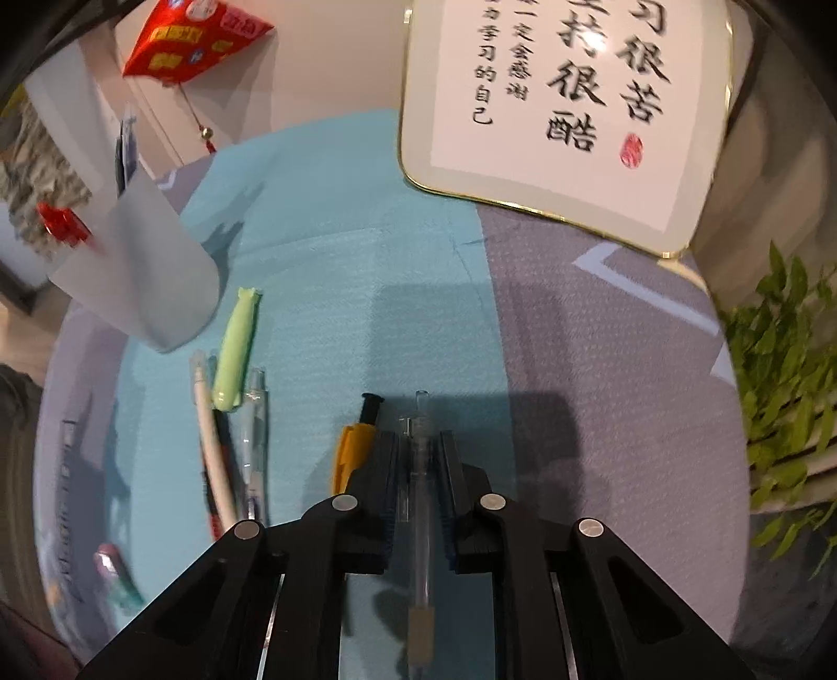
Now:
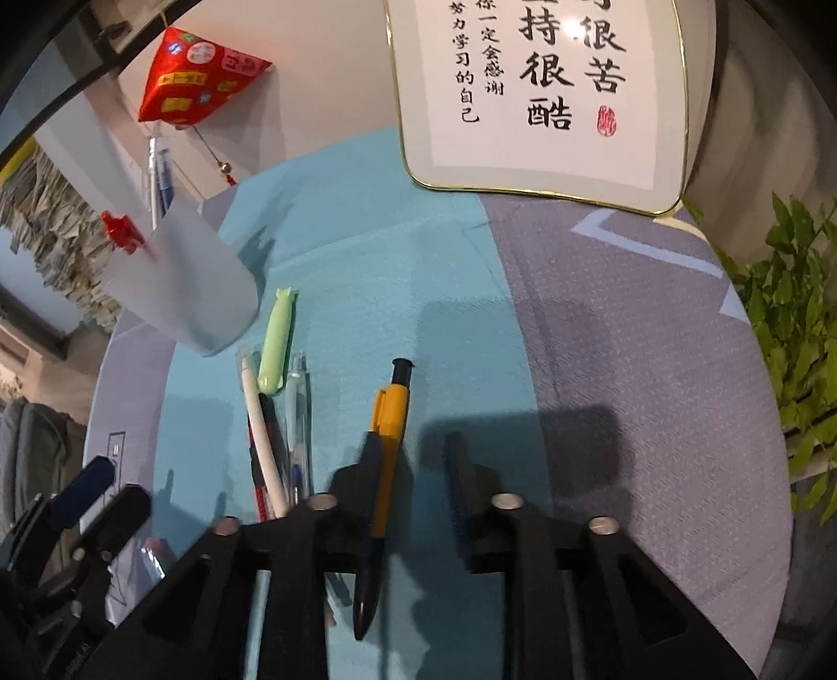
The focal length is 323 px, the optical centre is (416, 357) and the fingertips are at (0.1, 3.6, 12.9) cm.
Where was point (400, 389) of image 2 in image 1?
[368, 428]
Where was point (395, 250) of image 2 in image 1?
[374, 258]
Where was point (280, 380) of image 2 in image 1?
[237, 397]
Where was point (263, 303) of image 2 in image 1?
[225, 298]
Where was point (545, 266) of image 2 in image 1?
[541, 301]
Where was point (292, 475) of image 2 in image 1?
[248, 506]
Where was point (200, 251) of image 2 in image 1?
[156, 243]
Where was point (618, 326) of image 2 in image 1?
[609, 379]
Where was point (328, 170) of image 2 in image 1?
[312, 151]
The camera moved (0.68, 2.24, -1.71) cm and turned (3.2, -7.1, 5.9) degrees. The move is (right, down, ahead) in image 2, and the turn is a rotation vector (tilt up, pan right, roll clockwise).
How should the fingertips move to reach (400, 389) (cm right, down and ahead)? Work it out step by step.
Same point in image 1: (368, 428)
Lens distortion: small
Corrected for the turn = (368, 428) rotated by (-3.2, 7.1, -5.9) degrees = (416, 449)
Parallax in y = 449 - 389 = 60 px
Pixels from centre = 449 - 357 = 92 px
Depth = (focal length × move down - pixels from centre × move ahead) / parallax = (323 × 2.24 - 92 × (-1.71)) / 60 = (723.52 - (-157.32)) / 60 = 880.84 / 60 = 14.7 cm
Right of the camera = (x - centre x) × depth / focal length = (400 - 416) × 14.7 / 323 = -0.7 cm
Down from the camera = (y - centre y) × depth / focal length = (389 - 357) × 14.7 / 323 = 1.5 cm
Offset = (right, down, depth) - fingertips = (-0.7, 1.5, 14.7) - (0.1, 3.6, 12.9) = (-0.8, -2.1, 1.8) cm
Is that point where the fingertips would close? no
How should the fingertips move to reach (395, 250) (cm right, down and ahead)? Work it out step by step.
Same point in image 1: (374, 258)
Lens distortion: small
Corrected for the turn = (374, 258) rotated by (-3.2, 7.1, -5.9) degrees = (406, 281)
Parallax in y = 281 - 250 = 31 px
Pixels from centre = 281 - 357 = -76 px
Depth = (focal length × move down - pixels from centre × move ahead) / parallax = (323 × 2.24 - (-76) × (-1.71)) / 31 = (723.52 - 129.96) / 31 = 593.56 / 31 = 19.1 cm
Right of the camera ≈ -1.3 cm
Down from the camera ≈ -6.6 cm
Offset = (right, down, depth) - fingertips = (-1.3, -6.6, 19.1) - (0.1, 3.6, 12.9) = (-1.4, -10.2, 6.2) cm
Is that point where the fingertips would close? no
